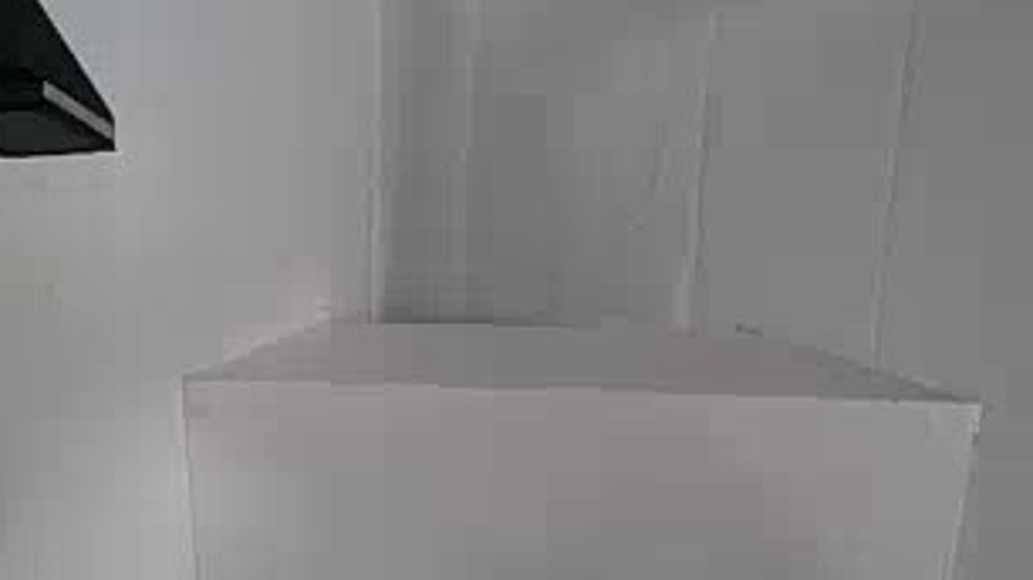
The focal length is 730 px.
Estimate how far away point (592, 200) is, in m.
0.91
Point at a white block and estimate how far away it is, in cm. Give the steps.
Position in the image: (514, 507)
Endpoints: (200, 559), (950, 559)
Apparent size = 950 − 200 = 750 px
True size ≈ 39.7 cm
Distance from the camera = focal length × true size ÷ apparent size = 730 × 39.7 ÷ 750 = 38.6 cm
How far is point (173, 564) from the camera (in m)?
0.38
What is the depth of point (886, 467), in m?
0.37
